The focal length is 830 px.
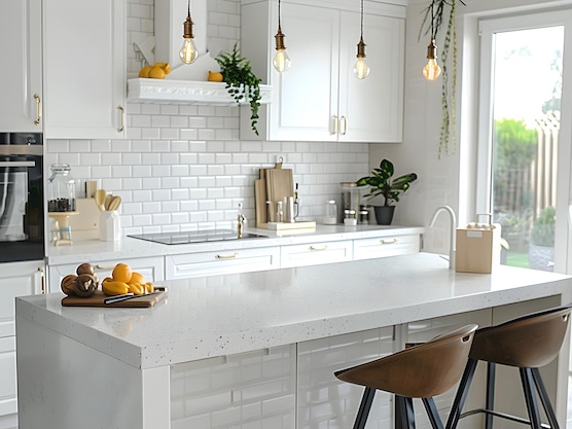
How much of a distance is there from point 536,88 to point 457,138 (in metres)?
0.67

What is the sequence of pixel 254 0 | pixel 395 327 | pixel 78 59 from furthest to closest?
pixel 254 0 > pixel 78 59 > pixel 395 327

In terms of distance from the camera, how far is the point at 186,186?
580cm

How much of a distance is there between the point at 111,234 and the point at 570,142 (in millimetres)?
3134

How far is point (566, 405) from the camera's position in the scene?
410cm

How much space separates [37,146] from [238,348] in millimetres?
2316

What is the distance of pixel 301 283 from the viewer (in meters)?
3.67

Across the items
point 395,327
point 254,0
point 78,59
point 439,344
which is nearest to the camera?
point 439,344

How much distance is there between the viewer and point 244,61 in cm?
585

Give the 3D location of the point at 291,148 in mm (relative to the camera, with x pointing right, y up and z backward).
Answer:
(43, 506, -6364)

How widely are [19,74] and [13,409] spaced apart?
1829 millimetres

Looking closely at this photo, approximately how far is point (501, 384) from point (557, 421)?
406 mm

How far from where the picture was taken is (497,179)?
6.19m

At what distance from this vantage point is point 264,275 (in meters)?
3.90

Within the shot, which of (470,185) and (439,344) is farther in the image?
(470,185)

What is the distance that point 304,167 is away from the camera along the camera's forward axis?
6.46 m

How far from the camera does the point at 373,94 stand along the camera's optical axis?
20.9 ft

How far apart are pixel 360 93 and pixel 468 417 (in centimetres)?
293

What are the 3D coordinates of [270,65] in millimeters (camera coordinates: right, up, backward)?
(-111, 1034, -5734)

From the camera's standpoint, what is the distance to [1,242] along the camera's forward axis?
4.42 m

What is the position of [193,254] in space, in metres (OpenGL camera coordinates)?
(-0.57, -0.25, -5.15)

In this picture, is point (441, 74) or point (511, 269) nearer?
point (511, 269)

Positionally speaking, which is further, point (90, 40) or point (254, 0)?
point (254, 0)
